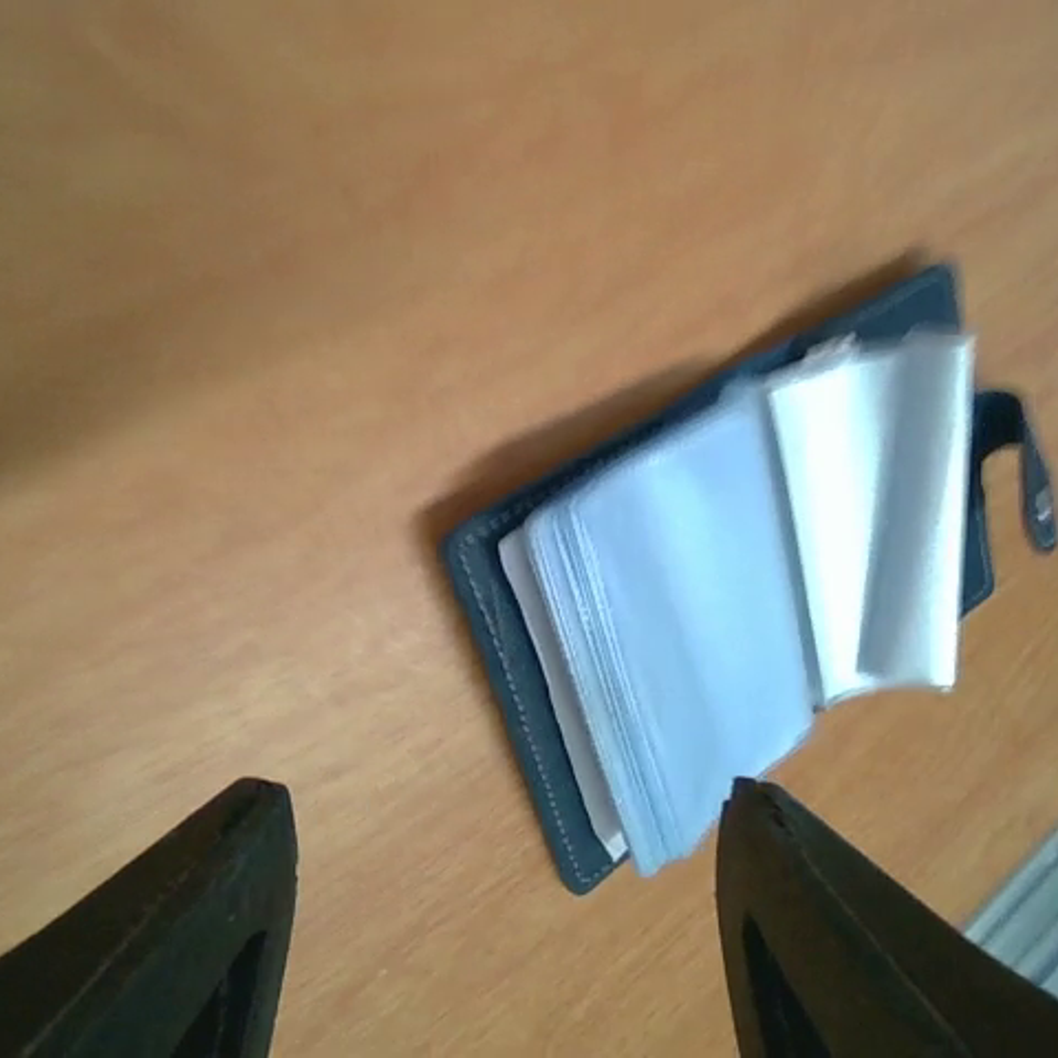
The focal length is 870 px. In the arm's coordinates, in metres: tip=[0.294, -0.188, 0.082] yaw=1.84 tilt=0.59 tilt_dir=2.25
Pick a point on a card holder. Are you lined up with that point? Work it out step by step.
Card holder: pixel (926, 298)
Spot straight below the gripper: (291, 623)
Error right in the picture ~ 0.164 m
Error up in the picture ~ 0.062 m
Picture right, in the arm's axes = (cos(yaw), sin(yaw)) = (cos(1.84), sin(1.84)) = (-0.266, 0.964)
Picture up, in the arm's axes = (-sin(yaw), cos(yaw)) = (-0.964, -0.266)
Move = error right * picture right + error up * picture up = 0.164 * (-0.266, 0.964) + 0.062 * (-0.964, -0.266) = (-0.103, 0.142) m
Target = tip + move = (0.294, -0.188) + (-0.103, 0.142) = (0.191, -0.046) m
Distance to move = sqrt((-0.103)**2 + 0.142**2) = 0.175 m
Lined up (within 0.02 m)? 0.175 >= 0.02, so no
